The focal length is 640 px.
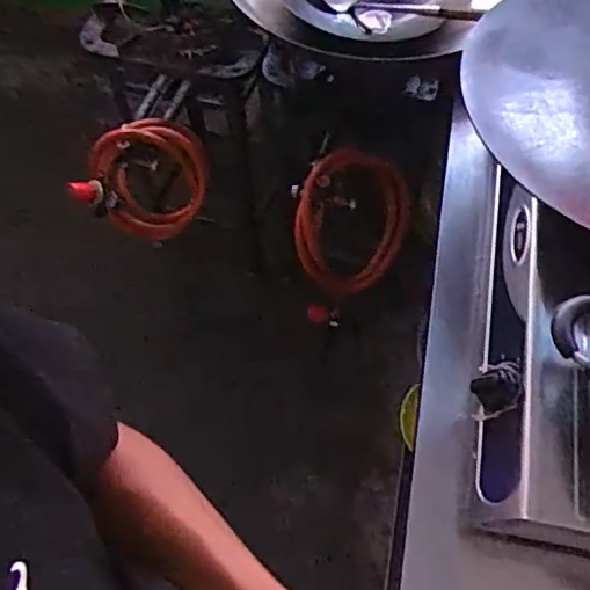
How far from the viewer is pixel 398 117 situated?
1545 millimetres

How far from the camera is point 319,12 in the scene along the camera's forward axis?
50.33 inches

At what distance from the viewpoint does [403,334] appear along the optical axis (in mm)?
1497

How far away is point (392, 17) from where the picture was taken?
4.156ft

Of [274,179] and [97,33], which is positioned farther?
[274,179]

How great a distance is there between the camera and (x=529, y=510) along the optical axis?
640 millimetres

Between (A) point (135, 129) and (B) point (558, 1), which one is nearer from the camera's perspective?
(B) point (558, 1)

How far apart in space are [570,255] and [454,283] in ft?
1.337

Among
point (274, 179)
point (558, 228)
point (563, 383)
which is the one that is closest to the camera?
point (563, 383)

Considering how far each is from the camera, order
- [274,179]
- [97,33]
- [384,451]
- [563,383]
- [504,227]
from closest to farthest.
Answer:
[563,383] → [504,227] → [97,33] → [384,451] → [274,179]

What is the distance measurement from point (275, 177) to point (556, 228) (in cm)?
106.1

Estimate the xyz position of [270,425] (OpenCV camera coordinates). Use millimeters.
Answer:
(-60, 321, 1576)

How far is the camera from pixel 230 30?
1.327 meters

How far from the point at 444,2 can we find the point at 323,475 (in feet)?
3.448

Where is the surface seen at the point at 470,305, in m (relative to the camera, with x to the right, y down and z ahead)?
(0.248, 0.015, 0.912)

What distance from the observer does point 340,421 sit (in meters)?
1.544

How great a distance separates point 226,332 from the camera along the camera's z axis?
1629mm

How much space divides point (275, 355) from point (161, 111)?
2.060 feet

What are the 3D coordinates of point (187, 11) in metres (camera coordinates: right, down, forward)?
(-0.241, -0.634, 1.444)

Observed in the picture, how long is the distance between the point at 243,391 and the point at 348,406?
26.2 cm

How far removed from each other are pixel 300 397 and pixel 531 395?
2.908ft

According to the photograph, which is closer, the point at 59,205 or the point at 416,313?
the point at 416,313

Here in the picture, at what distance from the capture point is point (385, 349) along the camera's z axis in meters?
1.512
